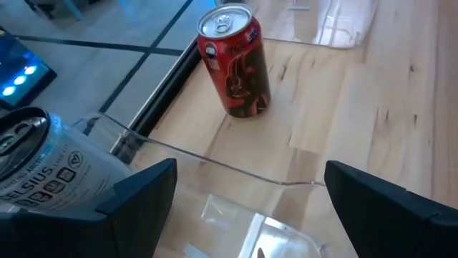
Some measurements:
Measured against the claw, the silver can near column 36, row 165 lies left.
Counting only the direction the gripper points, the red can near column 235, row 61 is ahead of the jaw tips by 13.5 centimeters.
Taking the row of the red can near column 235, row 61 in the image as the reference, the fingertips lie below it.
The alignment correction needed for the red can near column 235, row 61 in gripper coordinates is 0.7 centimeters left and 4.3 centimeters up.
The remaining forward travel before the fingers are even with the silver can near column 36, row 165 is 1.4 centimeters.
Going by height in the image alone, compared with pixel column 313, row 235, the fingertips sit higher.
